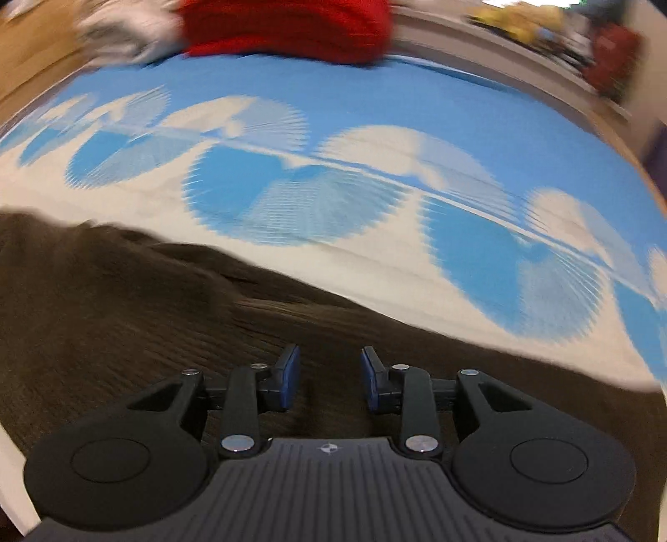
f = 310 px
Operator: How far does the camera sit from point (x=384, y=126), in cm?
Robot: 47 cm
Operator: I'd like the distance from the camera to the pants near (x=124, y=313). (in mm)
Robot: 207 mm
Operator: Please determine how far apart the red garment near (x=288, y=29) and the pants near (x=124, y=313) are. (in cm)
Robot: 75 cm
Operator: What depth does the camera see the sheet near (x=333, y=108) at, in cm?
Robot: 49 cm
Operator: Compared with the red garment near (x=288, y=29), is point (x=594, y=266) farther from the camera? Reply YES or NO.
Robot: NO
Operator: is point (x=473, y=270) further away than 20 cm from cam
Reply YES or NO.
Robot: YES
